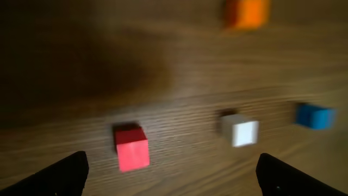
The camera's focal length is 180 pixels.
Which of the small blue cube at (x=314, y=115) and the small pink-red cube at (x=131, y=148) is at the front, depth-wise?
small pink-red cube
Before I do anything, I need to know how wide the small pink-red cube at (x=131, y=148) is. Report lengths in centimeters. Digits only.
2.5
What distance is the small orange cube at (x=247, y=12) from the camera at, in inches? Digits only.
6.1
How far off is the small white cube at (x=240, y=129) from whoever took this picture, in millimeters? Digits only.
176
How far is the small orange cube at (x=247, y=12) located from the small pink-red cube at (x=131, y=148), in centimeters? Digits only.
15.3
